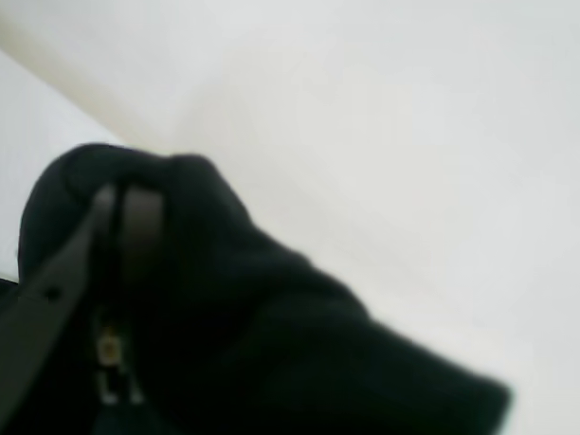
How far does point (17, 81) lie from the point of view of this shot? 0.590 m
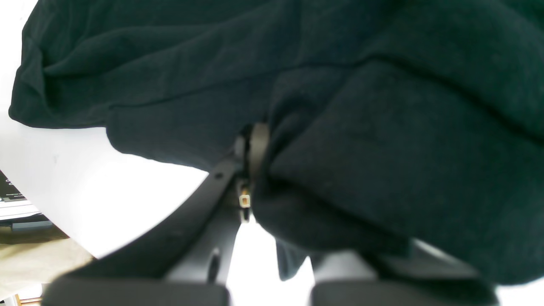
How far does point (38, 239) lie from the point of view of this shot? 0.704 m
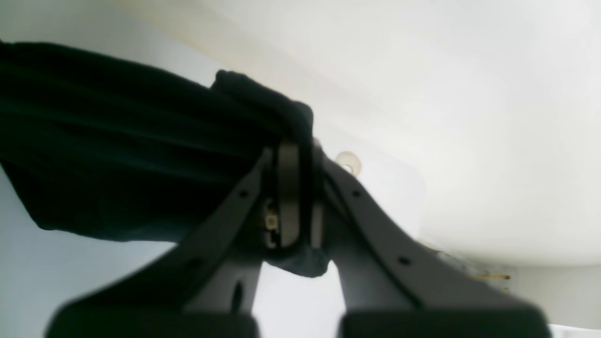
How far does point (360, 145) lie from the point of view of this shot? 0.626 m
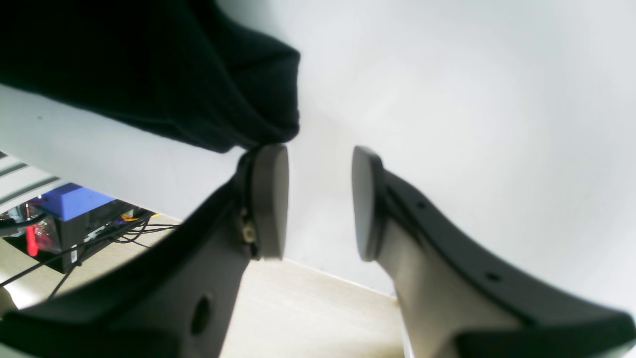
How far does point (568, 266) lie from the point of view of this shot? 0.139 m
